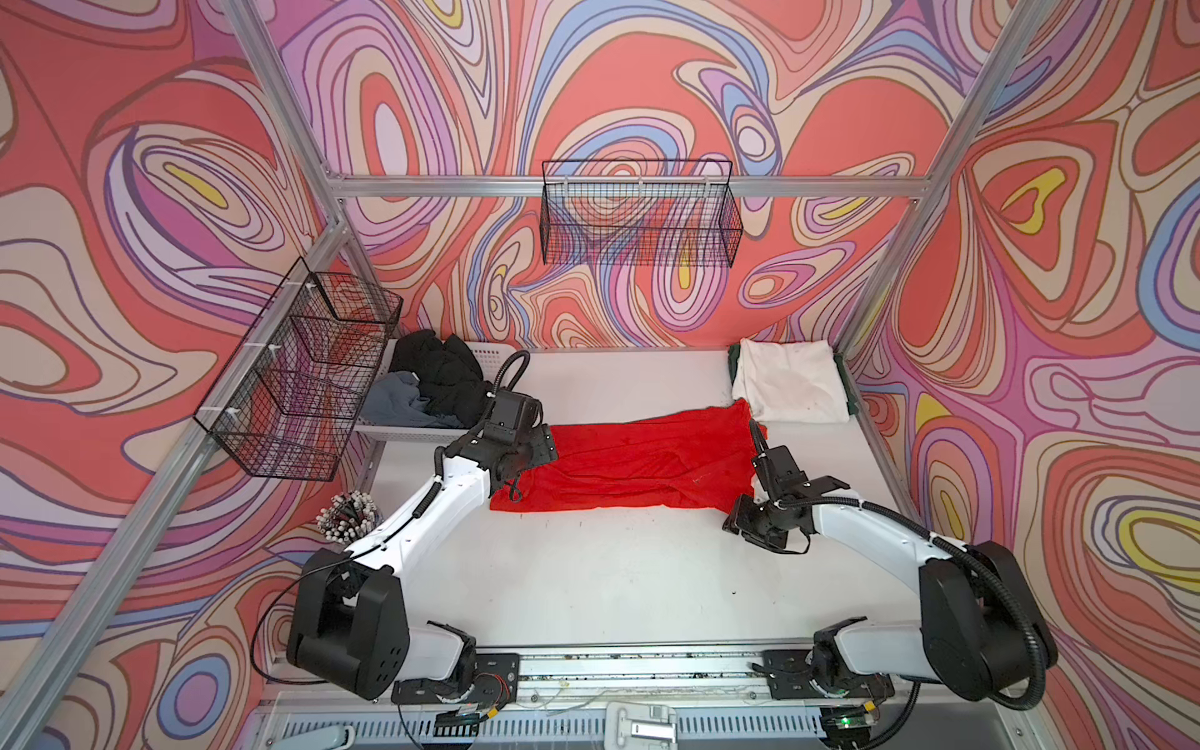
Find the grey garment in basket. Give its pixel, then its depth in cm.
(394, 400), 100.7 cm
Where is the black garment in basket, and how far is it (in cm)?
(453, 385), 100.5 cm
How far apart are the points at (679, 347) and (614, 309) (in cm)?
21.9
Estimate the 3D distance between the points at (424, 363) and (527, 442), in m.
0.45
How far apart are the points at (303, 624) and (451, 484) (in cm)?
18.8
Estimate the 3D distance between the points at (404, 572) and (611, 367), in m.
0.89
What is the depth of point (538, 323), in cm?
122.4
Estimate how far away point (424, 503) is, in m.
0.50
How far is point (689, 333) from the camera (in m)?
1.25
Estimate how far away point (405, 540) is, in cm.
46.7
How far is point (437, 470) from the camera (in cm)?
54.8
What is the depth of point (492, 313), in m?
1.20
